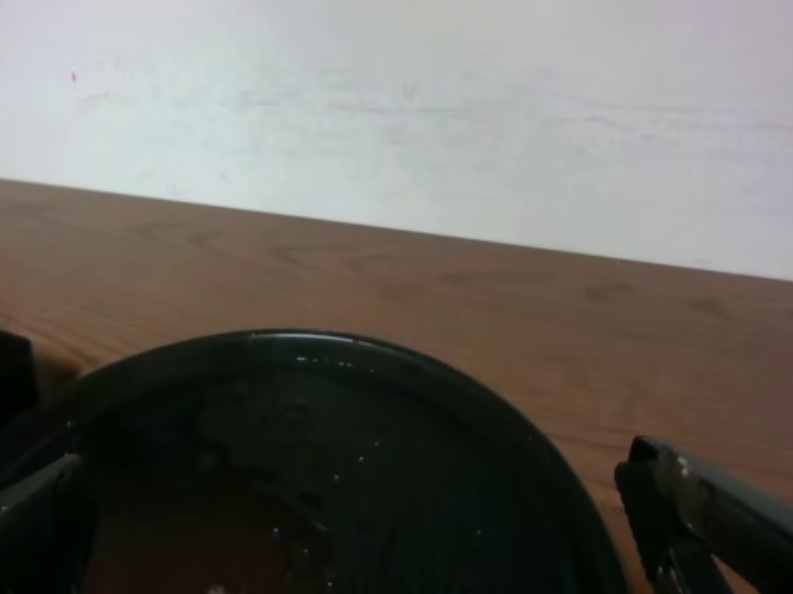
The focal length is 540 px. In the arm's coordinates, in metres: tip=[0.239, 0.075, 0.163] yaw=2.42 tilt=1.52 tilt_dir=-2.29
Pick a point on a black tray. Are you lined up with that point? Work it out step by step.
Black tray: pixel (318, 353)
Going straight down, the gripper lands: below the image
Offset right in the image ≈ -0.025 m
Offset up in the image ≈ 0.267 m
Image right, in the arm's axes = (cos(yaw), sin(yaw)) = (cos(2.42), sin(2.42)) = (-0.751, 0.661)
Image up, in the arm's axes = (-sin(yaw), cos(yaw)) = (-0.661, -0.751)
Move = offset right · image right + offset up · image up = -0.025 · (-0.751, 0.661) + 0.267 · (-0.661, -0.751) = (-0.158, -0.217) m
New position = tip + move = (0.239, 0.075) + (-0.158, -0.217) = (0.081, -0.142) m
Length of the move = √((-0.158)² + (-0.217)²) = 0.268 m
Lined up (within 0.02 m)? 0.268 ≥ 0.02, so no
